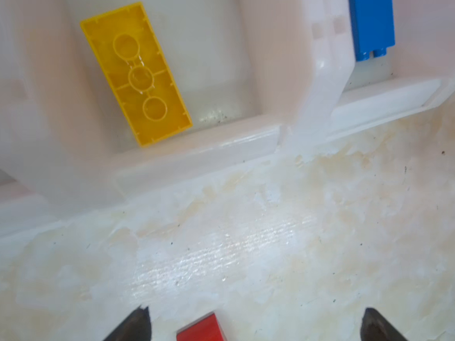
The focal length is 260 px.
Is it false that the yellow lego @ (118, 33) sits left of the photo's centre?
no
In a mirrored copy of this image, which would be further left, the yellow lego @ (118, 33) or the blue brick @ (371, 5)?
the blue brick
